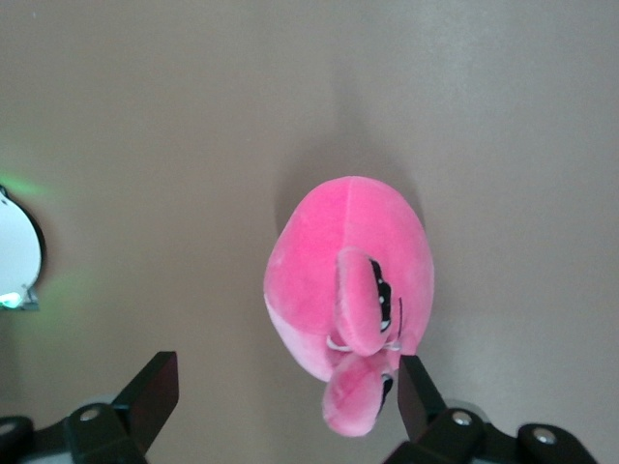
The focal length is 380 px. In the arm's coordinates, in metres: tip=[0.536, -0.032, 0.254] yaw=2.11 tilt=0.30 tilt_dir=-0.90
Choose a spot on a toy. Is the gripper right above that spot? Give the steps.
Toy: pixel (350, 289)
Going straight down, the gripper lands at: (333, 317)
Offset right in the picture ≈ 0.018 m
Offset up in the picture ≈ 0.028 m
Picture right, in the arm's axes = (cos(yaw), sin(yaw)) = (cos(2.11), sin(2.11)) = (-0.513, 0.858)
Picture up, in the arm's axes = (-sin(yaw), cos(yaw)) = (-0.858, -0.513)
Move = offset right × picture right + offset up × picture up = 0.018 × (-0.513, 0.858) + 0.028 × (-0.858, -0.513) = (-0.033, 0.001) m
Target = tip + move = (0.536, -0.032) + (-0.033, 0.001) = (0.503, -0.031) m
Length of the move = √((-0.033)² + 0.001²) = 0.033 m
Lined up (within 0.02 m)? 0.033 ≥ 0.02, so no
